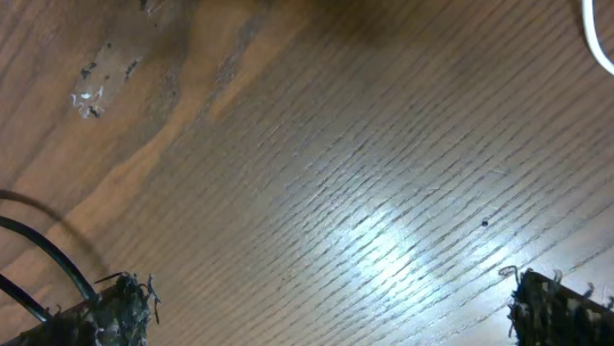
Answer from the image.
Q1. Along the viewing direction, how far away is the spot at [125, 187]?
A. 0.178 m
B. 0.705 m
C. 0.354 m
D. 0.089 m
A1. A

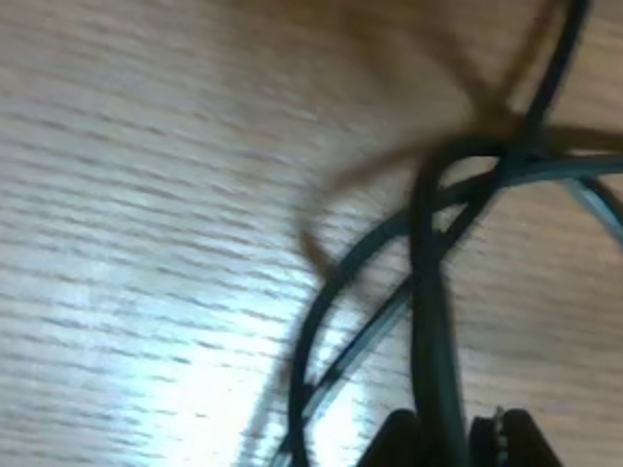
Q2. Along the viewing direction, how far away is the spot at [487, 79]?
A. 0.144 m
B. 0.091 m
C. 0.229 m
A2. A

